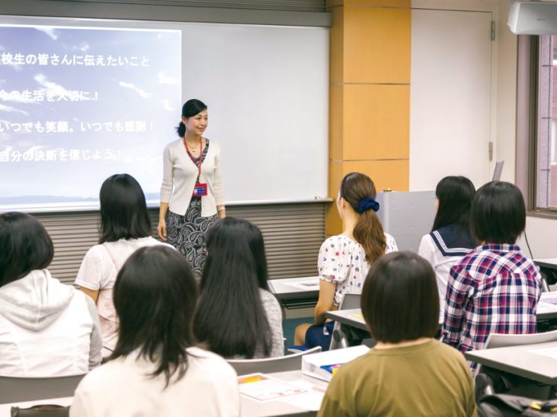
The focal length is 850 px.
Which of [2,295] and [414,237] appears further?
[414,237]

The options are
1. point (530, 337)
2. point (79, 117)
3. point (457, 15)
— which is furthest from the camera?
point (457, 15)

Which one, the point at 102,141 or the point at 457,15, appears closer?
the point at 102,141

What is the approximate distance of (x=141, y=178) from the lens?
6663 millimetres

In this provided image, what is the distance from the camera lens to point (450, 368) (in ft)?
7.09

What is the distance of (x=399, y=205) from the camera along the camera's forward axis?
23.3ft

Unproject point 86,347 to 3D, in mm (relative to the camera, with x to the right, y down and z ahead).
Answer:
(-683, 496, 3023)

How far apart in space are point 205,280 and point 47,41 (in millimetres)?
3900

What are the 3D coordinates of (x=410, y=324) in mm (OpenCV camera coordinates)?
(321, 284, 2093)

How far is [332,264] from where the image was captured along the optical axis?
4.38 meters

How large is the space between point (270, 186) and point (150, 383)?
539 cm

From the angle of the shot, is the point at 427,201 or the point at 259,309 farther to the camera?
the point at 427,201

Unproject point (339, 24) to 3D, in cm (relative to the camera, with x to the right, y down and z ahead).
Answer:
(52, -156, 726)

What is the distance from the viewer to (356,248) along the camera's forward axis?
4.40 m

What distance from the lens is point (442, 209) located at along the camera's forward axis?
429cm

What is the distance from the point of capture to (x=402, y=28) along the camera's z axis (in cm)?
753

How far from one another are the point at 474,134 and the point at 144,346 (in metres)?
6.68

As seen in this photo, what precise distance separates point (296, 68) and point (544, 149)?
2.48 meters

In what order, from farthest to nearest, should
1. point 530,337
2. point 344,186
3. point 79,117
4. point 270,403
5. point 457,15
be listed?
point 457,15, point 79,117, point 344,186, point 530,337, point 270,403

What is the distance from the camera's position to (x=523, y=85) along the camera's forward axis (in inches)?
312

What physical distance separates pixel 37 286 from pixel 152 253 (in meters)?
1.13

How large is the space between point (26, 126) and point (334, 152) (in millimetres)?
2638

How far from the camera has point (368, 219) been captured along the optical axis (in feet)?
14.5
